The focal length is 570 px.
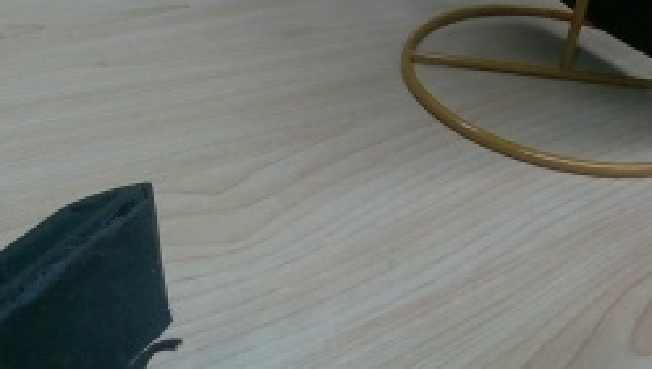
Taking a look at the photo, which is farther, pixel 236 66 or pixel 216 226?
pixel 236 66

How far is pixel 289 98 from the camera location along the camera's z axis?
25.6 cm

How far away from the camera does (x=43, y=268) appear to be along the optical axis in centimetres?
6.8

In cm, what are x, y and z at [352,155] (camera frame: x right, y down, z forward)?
(1.1, -1.1, 22.5)

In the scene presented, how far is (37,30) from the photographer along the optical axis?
301 mm

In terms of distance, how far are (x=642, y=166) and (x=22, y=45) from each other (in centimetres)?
28.7

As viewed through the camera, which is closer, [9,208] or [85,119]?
[9,208]

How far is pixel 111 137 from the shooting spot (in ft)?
0.763

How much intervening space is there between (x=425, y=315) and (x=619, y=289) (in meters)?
0.065

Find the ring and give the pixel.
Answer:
[566, 92]

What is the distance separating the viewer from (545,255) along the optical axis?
184 mm

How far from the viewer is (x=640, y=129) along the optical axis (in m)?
0.242

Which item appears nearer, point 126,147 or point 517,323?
point 517,323

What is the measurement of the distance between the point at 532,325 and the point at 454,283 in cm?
2.7

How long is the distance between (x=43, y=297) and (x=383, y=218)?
14.2 cm

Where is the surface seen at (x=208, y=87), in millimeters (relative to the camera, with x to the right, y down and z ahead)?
(-52, -43, 263)

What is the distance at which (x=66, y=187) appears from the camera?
8.25 inches

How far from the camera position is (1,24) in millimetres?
305
